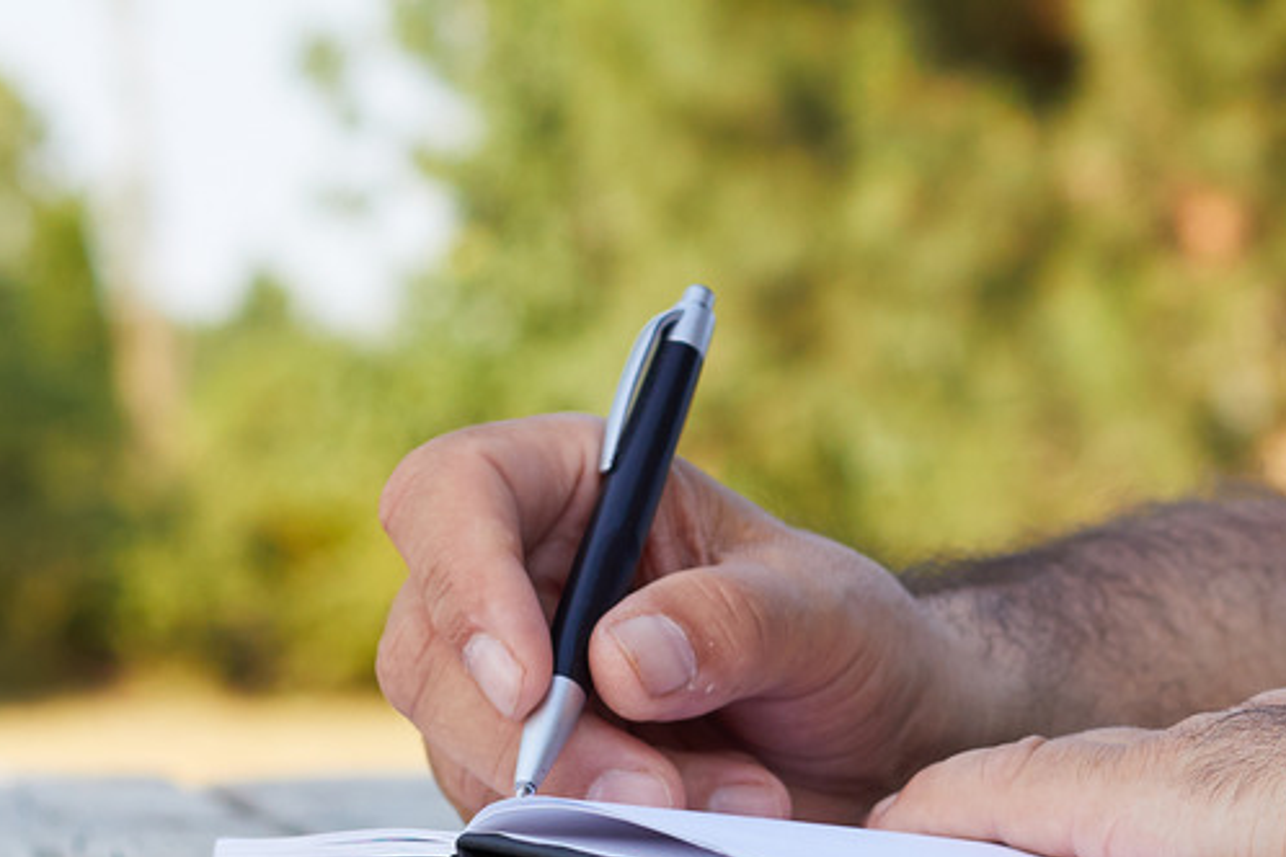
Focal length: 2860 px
**Question:** I'd like the distance from the camera to the pen at [621, 514]. Give it in millimeters. Leave out the unit.
**Answer:** 713

**Question:** How wide is the pen clip at [631, 385] where the fingers would close on it? Give it in millimeters. Leave out the unit.
**Answer:** 5

**Question:** How long is the pen at [621, 514] in actual size? Give it in millimeters. Leave out the unit.
**Answer:** 134

**Question:** Guess the length of the pen clip at [631, 385]. Give it in millimeters. Leave out the unit.
**Answer:** 47

